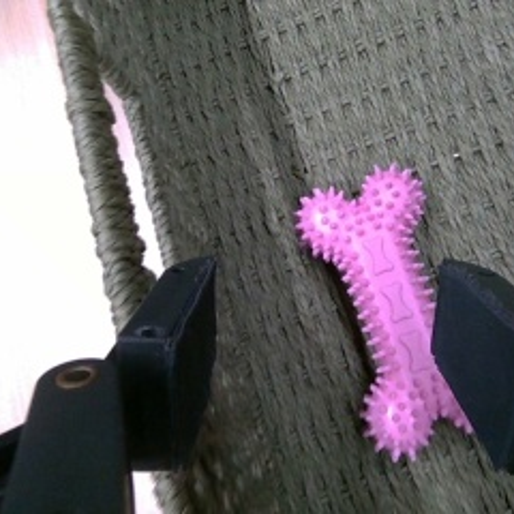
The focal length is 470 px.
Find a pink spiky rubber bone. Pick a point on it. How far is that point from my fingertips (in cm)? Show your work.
Where the fingertips would meet: at (316, 283), depth ≈ 11.2 cm
Pink spiky rubber bone: at (354, 230), depth ≈ 20.0 cm
Forward = object depth − fingertip depth = 20.0 − 11.2 = 8.8 cm
Right of the fingertips ≈ 2.3 cm
Down from the fingertips ≈ -1.8 cm
Total distance = √(forward² + right² + down²) = √(8.8² + 2.3² + (-1.8)²) = 9.3 cm
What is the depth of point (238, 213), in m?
0.237
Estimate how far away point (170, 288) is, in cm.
8.6
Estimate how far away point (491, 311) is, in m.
0.079
